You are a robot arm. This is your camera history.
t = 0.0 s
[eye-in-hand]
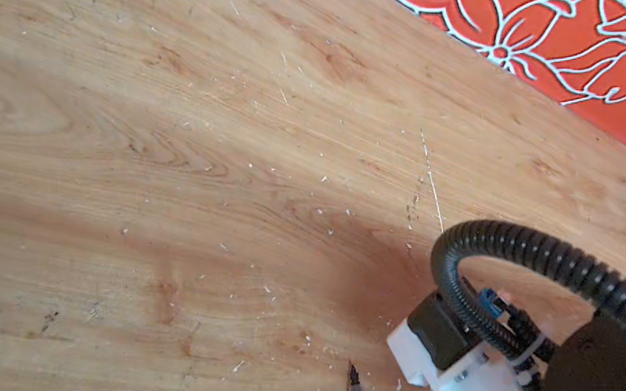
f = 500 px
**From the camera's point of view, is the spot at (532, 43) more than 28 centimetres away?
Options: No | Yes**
Yes

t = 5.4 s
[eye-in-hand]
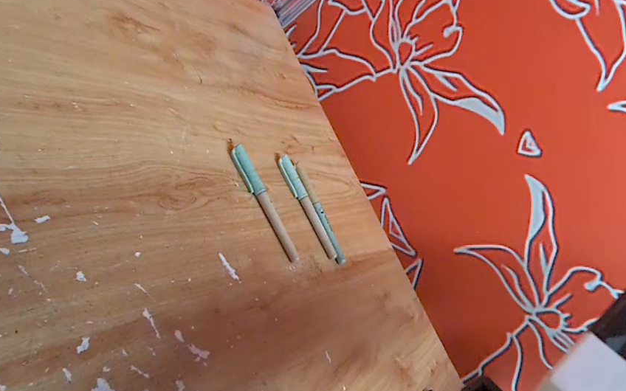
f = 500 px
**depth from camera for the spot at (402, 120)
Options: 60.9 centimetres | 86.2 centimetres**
86.2 centimetres

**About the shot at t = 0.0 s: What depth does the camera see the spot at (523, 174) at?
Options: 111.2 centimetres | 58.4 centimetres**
58.4 centimetres

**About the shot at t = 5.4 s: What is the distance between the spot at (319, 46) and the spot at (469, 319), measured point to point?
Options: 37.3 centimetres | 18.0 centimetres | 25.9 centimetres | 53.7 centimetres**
53.7 centimetres

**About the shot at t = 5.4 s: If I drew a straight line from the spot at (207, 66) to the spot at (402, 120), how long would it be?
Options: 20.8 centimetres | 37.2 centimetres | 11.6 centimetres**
37.2 centimetres

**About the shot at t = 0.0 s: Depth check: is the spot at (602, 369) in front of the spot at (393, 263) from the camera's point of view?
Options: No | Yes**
Yes

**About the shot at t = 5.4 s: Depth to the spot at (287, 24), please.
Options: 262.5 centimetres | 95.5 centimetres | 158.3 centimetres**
95.5 centimetres

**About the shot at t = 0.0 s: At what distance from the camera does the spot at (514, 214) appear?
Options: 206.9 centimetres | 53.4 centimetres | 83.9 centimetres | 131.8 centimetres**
53.4 centimetres

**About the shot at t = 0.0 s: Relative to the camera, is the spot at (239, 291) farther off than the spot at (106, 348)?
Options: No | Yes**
Yes

